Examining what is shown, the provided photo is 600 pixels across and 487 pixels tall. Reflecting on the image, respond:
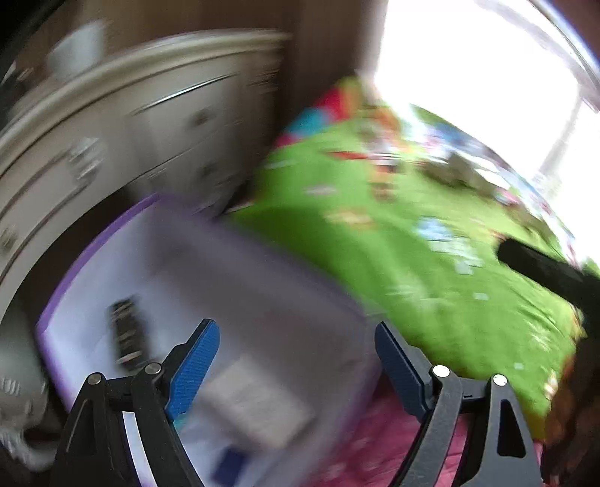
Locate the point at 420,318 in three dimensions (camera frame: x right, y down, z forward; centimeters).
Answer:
(11.6, 5.7, 19.0)

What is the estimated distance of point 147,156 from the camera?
0.905 ft

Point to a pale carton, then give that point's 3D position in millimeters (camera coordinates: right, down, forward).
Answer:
(259, 401), at (-36, 139, 192)

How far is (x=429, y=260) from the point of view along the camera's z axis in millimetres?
233

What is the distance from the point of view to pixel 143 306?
10.89 inches

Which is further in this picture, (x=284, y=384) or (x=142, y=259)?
(x=142, y=259)

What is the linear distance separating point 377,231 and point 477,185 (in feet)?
1.11

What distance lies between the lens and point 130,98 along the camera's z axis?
191 mm

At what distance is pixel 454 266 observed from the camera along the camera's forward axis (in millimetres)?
233

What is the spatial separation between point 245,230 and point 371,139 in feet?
0.94

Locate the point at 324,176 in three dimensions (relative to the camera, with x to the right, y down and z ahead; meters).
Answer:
(0.032, -0.093, 0.249)

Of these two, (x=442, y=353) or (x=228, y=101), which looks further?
(x=228, y=101)

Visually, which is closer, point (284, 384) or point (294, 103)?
point (284, 384)

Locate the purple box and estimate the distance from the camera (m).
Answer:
[113,240], 0.224 m

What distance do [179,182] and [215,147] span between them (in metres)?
0.10

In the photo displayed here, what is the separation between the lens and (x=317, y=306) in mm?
215

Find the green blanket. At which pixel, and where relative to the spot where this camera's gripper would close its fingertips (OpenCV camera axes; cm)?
[431,262], offset (15.4, -3.0, 10.0)

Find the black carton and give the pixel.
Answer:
[126,337]

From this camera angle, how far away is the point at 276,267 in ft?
0.72

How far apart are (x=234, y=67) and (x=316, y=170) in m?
0.29

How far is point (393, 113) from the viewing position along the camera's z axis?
39.9 centimetres
